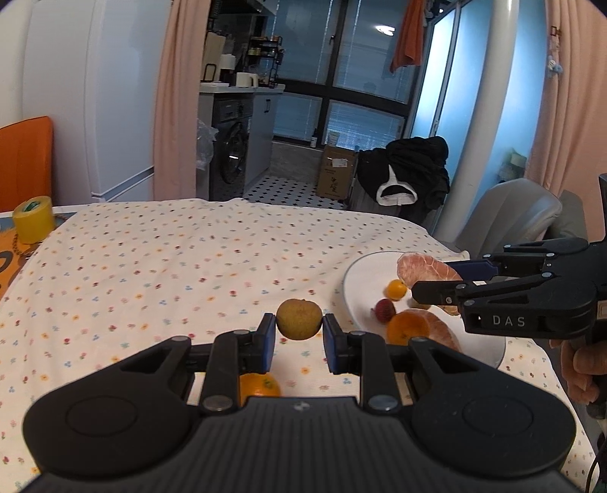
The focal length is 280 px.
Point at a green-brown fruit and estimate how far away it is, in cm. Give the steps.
Pixel: (298, 317)
Opposite edges: (297, 339), (300, 299)
Size in the image = √((300 - 297)² + (339 - 299)²) = 40 px
Physical size ≈ 2.3 cm
Distance from the camera = focal length · physical size / size in the image = 280 · 2.3 / 40 = 16.1 cm
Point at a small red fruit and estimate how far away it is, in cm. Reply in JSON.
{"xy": [384, 310], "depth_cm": 28.7}
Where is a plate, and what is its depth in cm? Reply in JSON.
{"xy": [370, 274], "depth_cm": 33.3}
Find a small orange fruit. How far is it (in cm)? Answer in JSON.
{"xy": [253, 384], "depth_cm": 18.5}
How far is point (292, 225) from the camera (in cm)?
46.0
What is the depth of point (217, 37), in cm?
120.5
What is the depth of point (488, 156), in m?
0.998
